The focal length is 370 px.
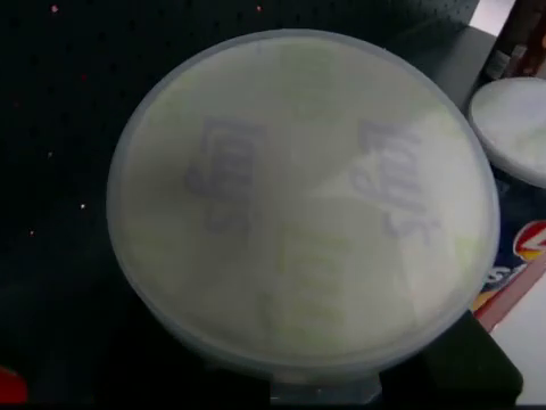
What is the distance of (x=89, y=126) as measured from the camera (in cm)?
33.0

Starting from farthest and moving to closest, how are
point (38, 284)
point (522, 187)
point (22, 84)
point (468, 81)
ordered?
point (468, 81)
point (38, 284)
point (22, 84)
point (522, 187)

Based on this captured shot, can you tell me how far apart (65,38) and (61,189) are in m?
0.14

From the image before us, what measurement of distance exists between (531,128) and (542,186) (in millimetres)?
27

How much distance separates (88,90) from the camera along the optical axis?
31.3cm

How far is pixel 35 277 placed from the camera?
0.35m

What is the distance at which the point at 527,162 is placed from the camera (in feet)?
0.54

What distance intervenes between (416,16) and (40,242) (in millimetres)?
582

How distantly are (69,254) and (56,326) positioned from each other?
0.07m

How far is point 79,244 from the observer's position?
37.4 centimetres

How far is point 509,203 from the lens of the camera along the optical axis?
0.18 m

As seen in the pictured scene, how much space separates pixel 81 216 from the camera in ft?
1.21

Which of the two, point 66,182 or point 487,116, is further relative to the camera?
point 66,182

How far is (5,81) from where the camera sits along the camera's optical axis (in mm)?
270

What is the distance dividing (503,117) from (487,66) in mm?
427

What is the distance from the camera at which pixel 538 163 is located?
164mm

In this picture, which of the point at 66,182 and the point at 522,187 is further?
the point at 66,182

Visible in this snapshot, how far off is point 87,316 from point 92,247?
74 mm

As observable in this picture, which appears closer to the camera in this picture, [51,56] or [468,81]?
[51,56]

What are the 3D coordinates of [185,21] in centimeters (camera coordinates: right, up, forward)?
(-8.0, 16.7, 33.9)

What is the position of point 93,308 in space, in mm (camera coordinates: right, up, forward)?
(-166, -95, 335)

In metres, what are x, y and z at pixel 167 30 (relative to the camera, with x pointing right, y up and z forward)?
(-0.094, 0.156, 0.331)

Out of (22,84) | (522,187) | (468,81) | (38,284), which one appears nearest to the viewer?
(522,187)
